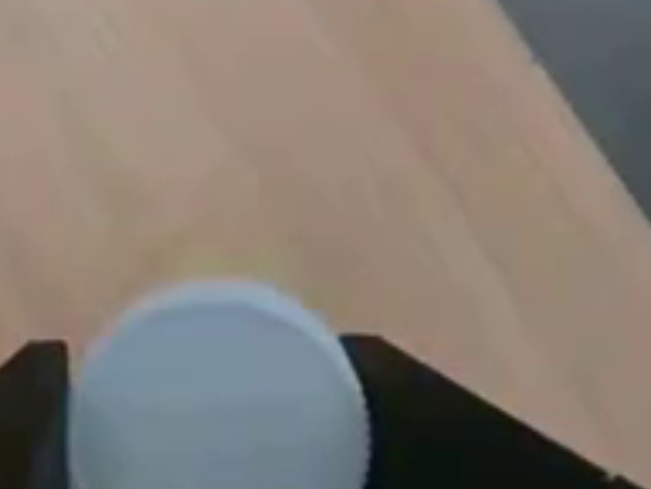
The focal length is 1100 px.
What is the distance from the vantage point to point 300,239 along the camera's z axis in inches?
6.19

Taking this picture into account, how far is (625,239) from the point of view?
0.552 ft

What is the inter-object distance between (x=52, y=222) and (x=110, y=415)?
0.206 ft

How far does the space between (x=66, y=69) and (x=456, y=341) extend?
0.07 meters

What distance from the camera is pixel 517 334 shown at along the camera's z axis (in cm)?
16.4

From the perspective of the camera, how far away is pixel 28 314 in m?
0.15

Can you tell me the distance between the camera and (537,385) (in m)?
0.17

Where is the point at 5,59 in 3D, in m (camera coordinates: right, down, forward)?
(-0.045, -0.026, 0.147)

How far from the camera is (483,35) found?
16.3cm

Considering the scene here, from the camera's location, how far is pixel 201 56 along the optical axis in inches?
6.06

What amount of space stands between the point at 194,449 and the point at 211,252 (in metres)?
0.06

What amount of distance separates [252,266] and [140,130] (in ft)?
0.08

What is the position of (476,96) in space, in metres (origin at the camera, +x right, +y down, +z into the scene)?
(0.020, -0.021, 0.163)

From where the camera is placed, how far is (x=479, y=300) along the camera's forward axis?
163mm

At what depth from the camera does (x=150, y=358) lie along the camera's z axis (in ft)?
0.30

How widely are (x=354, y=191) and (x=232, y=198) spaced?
0.02 metres

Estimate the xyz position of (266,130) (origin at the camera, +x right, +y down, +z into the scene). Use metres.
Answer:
(-0.009, -0.016, 0.156)
